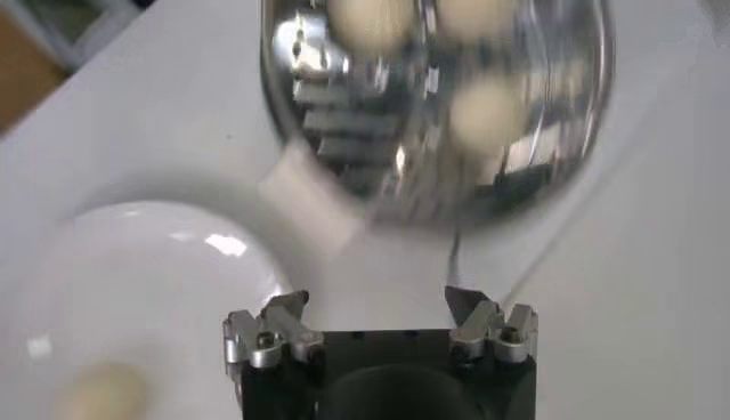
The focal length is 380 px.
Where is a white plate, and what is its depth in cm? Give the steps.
Position in the image: (151, 267)
Edges: (145, 202), (145, 376)
Apparent size = 376 - 202 = 174 px
True size ≈ 20.8 cm
Distance from the camera = focal length · true size / apparent size = 380 · 20.8 / 174 = 45.4 cm
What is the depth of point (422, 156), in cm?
35.9
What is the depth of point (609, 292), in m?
0.613
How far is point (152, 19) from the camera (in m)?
0.428
